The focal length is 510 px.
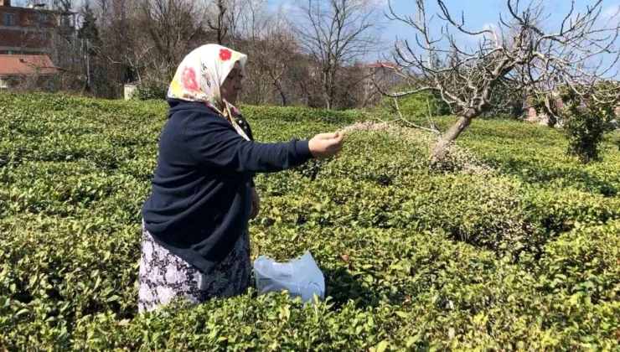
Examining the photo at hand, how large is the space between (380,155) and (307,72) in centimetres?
2839

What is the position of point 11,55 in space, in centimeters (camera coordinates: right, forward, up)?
(-2729, 4700, 1098)

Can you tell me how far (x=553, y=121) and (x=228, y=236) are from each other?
5.87 meters

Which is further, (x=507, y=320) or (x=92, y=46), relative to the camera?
(x=92, y=46)

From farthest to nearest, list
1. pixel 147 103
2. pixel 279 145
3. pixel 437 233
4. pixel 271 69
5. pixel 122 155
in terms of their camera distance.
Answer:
1. pixel 271 69
2. pixel 147 103
3. pixel 122 155
4. pixel 437 233
5. pixel 279 145

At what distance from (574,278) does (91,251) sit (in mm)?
3117

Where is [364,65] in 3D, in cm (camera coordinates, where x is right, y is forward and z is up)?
(358, 3406, 730)

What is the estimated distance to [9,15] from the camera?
5234cm

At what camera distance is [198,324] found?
2129 millimetres

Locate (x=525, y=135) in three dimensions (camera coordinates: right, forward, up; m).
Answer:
(7.08, 16.88, 1.33)

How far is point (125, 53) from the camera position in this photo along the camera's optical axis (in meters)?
38.9

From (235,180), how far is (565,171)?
274 inches

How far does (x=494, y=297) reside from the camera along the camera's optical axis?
267 centimetres

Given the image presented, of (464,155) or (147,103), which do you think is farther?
(147,103)

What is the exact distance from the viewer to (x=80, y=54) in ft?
127

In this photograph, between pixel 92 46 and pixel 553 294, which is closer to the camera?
pixel 553 294

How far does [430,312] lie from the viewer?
2.49 metres

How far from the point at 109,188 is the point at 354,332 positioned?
3.83 metres

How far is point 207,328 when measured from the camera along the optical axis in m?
2.09

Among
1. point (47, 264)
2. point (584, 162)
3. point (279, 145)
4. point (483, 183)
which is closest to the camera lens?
point (279, 145)

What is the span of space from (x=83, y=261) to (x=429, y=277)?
2143mm

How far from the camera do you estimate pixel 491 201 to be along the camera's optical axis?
16.5 ft

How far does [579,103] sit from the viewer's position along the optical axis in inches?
368
